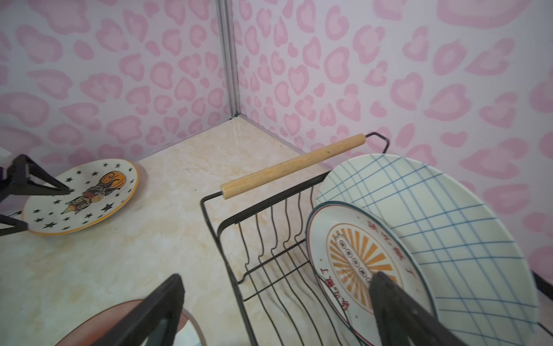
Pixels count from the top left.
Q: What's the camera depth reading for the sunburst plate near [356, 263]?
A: 0.280 metres
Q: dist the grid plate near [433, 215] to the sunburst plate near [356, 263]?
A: 0.120 metres
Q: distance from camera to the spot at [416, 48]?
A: 0.346 metres
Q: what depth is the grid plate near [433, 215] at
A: 0.205 metres
